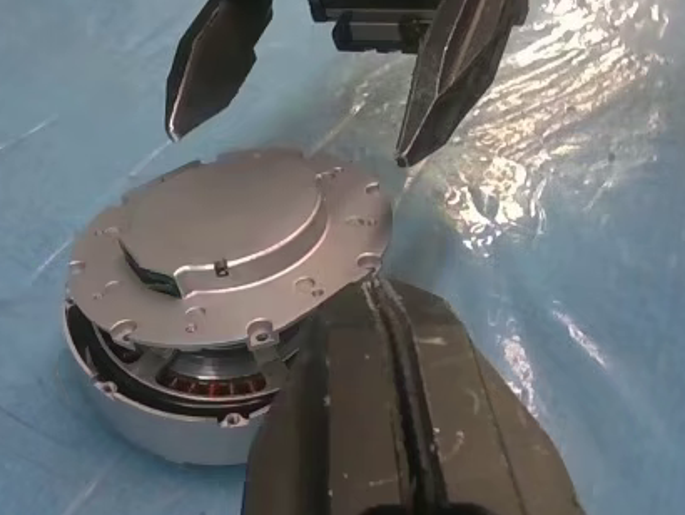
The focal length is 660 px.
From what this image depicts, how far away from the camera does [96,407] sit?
0.193 m

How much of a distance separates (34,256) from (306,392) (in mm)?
200

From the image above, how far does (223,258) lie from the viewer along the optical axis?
0.559 feet

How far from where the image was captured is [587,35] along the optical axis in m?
0.399

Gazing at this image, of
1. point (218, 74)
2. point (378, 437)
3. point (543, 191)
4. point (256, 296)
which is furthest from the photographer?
point (543, 191)

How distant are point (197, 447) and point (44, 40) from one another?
272 mm

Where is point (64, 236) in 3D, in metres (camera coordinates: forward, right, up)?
(0.246, -0.107, 0.008)

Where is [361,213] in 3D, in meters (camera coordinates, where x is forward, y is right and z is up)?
(0.190, 0.005, 0.013)

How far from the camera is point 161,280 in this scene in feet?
0.559

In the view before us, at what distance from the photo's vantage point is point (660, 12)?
1.418ft

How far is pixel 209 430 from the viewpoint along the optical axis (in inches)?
6.74

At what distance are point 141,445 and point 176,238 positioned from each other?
60 millimetres

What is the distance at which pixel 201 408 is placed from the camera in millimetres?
173

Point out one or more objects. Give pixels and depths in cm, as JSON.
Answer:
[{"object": "motor housing", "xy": [157, 402], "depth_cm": 17.5}]

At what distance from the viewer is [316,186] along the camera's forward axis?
0.634 ft

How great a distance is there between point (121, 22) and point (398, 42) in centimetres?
21.3

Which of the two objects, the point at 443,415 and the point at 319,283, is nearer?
the point at 443,415

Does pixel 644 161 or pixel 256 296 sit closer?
pixel 256 296
